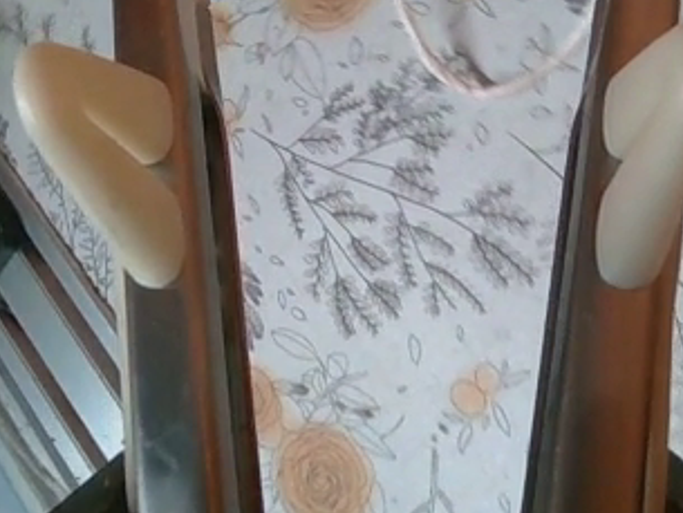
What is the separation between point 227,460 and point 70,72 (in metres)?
0.038

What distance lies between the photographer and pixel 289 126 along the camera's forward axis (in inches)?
12.59

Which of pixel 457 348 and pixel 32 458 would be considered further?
pixel 32 458

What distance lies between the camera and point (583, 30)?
0.267 metres

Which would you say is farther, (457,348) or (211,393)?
(457,348)

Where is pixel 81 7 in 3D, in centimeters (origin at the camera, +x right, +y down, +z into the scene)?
(-11.1, -10.6, 36.9)

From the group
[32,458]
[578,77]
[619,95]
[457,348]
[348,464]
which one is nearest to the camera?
[619,95]

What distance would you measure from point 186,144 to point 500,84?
0.689ft

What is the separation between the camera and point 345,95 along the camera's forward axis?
0.308 m

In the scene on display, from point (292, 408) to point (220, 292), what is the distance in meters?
0.243

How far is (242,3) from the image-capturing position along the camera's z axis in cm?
32.9

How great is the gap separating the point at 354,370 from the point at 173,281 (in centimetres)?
23.1

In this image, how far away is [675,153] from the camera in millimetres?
73

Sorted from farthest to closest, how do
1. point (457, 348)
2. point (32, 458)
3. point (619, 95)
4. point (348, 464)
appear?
1. point (32, 458)
2. point (348, 464)
3. point (457, 348)
4. point (619, 95)

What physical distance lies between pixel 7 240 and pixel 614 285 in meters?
0.346

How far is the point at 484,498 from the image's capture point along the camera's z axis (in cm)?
28.8

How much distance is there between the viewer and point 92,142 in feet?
0.257

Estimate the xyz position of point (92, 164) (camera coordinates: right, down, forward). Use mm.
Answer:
(-22, -8, 78)

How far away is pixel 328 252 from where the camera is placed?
12.35 inches

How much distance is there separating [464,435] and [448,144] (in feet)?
0.315

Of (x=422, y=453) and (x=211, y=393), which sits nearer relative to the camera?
(x=211, y=393)

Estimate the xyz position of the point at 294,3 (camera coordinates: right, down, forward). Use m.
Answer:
(-0.017, -0.094, 0.318)

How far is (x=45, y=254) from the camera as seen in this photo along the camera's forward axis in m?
0.379
